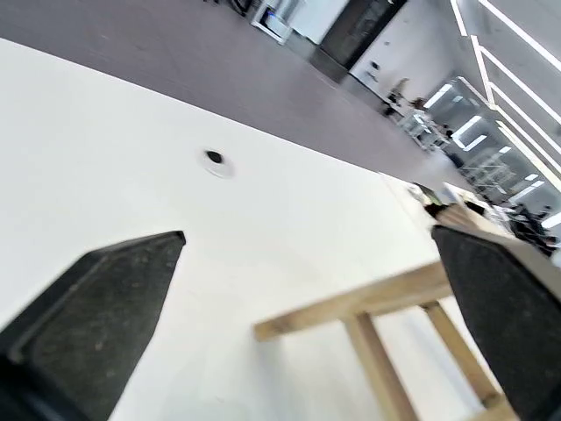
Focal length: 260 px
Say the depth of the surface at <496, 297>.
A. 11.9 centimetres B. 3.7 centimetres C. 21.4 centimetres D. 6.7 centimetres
D. 6.7 centimetres
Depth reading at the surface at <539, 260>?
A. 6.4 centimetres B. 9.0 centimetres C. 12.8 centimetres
A. 6.4 centimetres
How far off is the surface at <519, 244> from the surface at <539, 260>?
0.8 centimetres
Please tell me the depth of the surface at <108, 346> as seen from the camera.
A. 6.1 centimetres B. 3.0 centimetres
A. 6.1 centimetres
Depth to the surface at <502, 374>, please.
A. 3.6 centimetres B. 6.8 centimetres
B. 6.8 centimetres
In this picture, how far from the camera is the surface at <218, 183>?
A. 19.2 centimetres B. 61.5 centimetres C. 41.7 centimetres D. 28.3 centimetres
C. 41.7 centimetres
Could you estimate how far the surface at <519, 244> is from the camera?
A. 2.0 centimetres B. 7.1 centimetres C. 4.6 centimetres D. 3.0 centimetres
B. 7.1 centimetres
